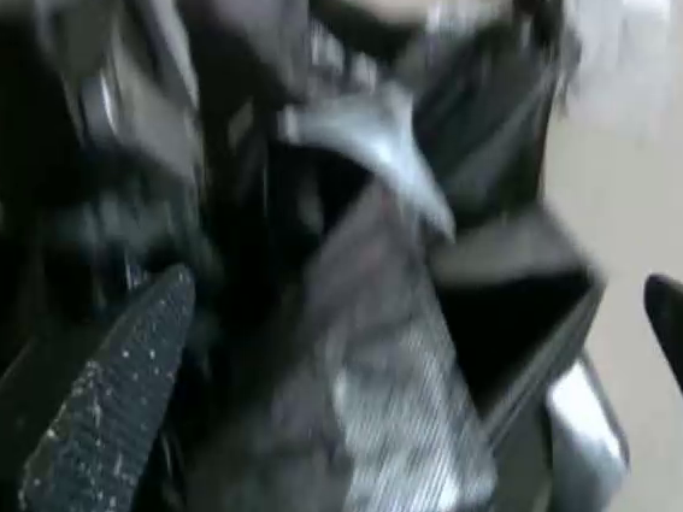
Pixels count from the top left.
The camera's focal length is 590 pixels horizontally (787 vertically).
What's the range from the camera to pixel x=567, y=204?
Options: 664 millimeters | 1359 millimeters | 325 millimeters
325 millimeters
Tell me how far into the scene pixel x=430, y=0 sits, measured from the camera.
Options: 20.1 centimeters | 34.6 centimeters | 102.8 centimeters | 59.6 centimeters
34.6 centimeters
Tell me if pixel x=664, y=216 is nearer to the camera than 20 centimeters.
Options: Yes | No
No
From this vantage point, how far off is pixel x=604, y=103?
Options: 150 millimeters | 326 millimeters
326 millimeters
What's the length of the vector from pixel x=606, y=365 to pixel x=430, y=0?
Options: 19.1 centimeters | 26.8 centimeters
19.1 centimeters
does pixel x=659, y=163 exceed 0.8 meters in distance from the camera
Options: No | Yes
No
